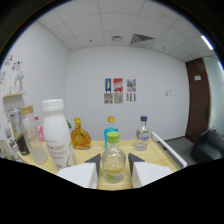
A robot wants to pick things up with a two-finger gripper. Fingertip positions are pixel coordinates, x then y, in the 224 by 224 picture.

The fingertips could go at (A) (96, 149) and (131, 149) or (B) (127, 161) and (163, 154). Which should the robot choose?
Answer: A

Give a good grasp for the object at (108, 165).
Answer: [[94, 152], [132, 151]]

